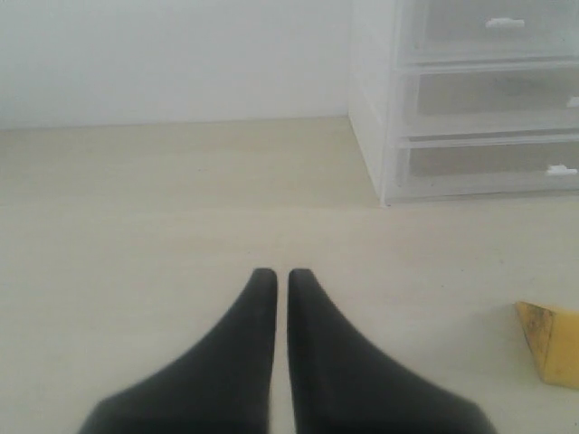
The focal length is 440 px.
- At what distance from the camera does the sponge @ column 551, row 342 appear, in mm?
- About 301 mm
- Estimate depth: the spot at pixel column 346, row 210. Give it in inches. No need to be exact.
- About 19 in
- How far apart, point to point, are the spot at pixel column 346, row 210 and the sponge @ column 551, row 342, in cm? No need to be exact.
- About 23 cm
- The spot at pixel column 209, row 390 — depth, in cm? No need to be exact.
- About 6 cm
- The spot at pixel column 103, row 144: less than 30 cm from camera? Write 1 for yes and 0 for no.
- 0
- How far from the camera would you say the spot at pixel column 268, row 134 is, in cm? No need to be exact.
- About 66 cm
